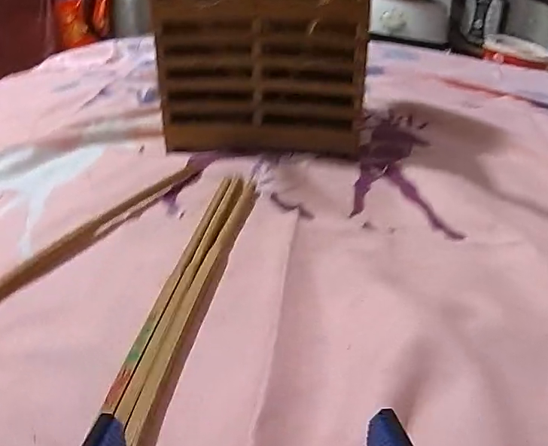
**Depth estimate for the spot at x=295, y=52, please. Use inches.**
11.6 inches

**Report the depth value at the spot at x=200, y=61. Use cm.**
30.2 centimeters

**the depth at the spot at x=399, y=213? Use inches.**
10.3 inches

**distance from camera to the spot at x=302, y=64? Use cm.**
29.6 centimeters

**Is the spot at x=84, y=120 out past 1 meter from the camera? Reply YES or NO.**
NO

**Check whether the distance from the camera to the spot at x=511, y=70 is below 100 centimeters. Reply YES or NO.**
YES

